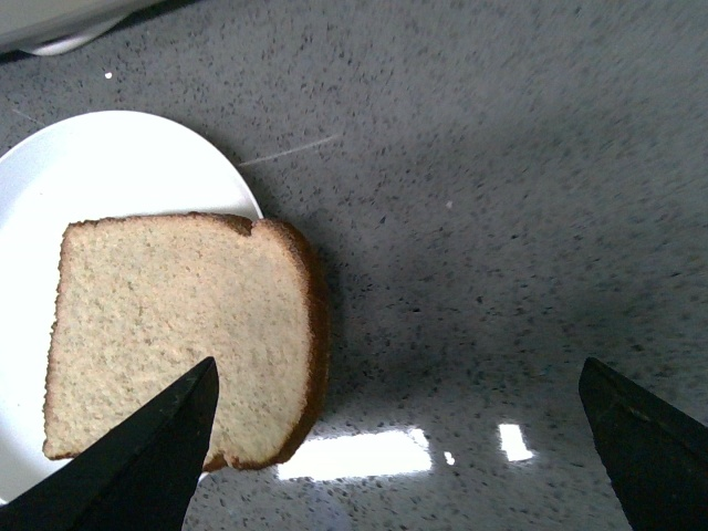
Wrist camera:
(1) What side-to-side motion aligns the claw with the bread @ (163, 292)? Round it.
Solution: 9 cm to the left
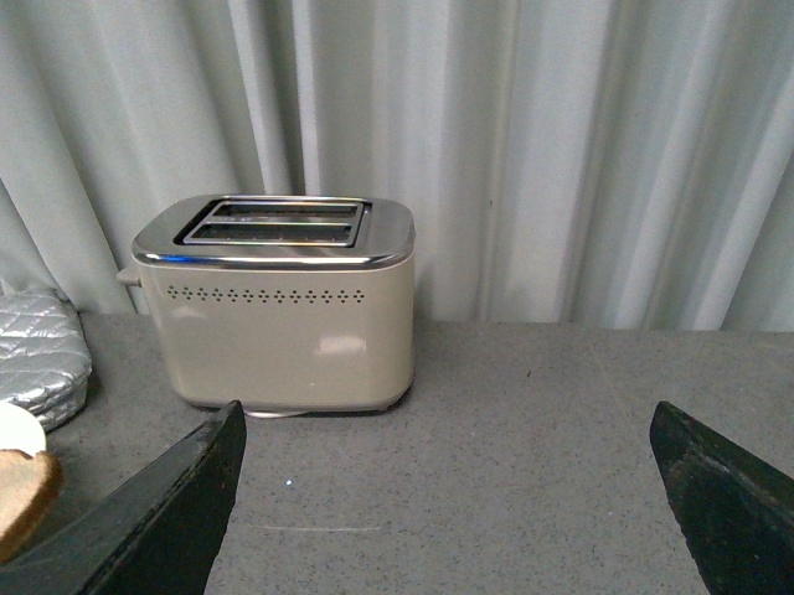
(2) What side-to-side motion aligns the claw with the bread @ (31, 480)? Round it.
Solution: 27 cm to the left
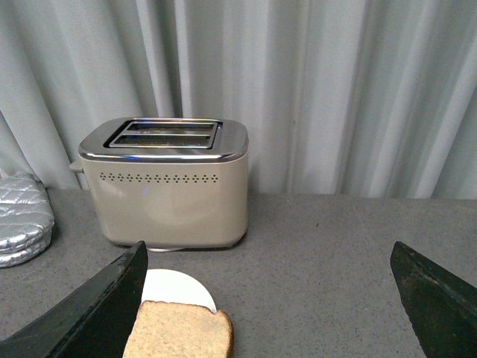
(3) What side-to-side motion aligns the claw with the bread @ (168, 330)? Round it.
Solution: 9 cm to the left
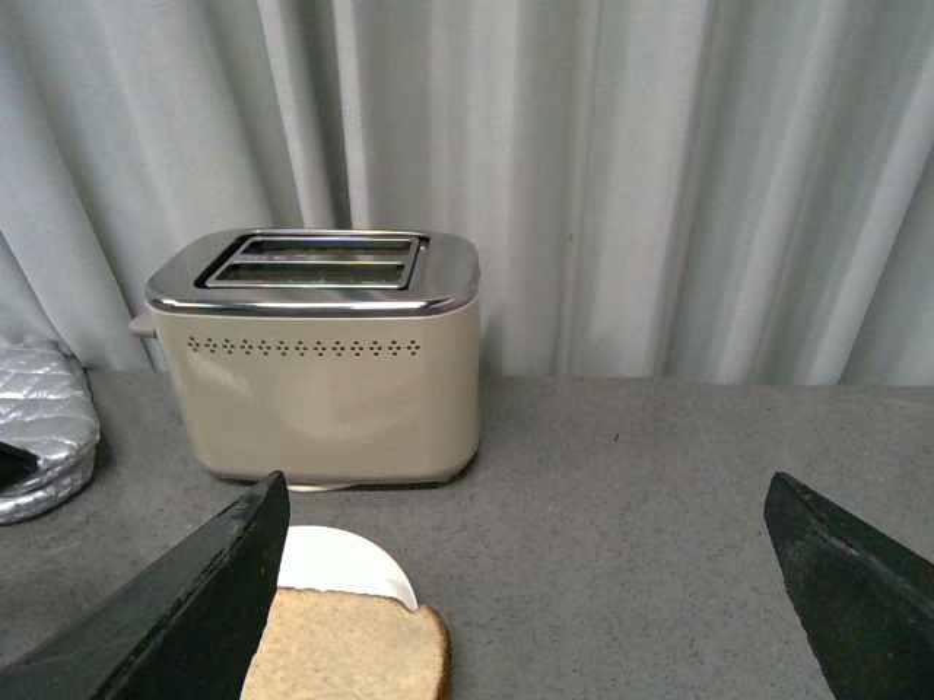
(4) What side-to-side motion aligns the claw with the bread @ (336, 645)? Round it.
Solution: 9 cm to the left
